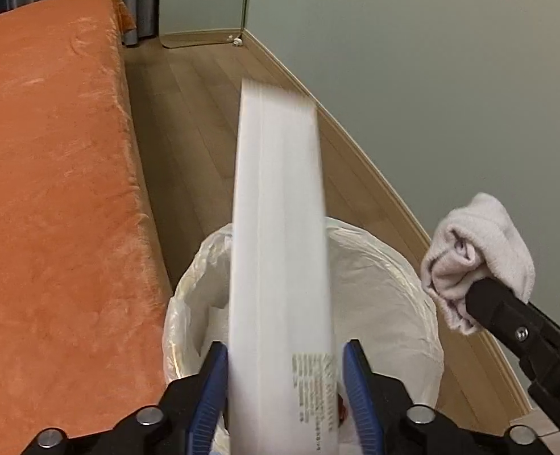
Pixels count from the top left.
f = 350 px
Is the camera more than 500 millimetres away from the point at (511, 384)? Yes.
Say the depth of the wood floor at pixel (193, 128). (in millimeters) 1248 millimetres.
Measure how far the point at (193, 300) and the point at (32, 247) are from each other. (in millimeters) 201 millimetres.
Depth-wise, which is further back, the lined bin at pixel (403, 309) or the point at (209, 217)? The point at (209, 217).
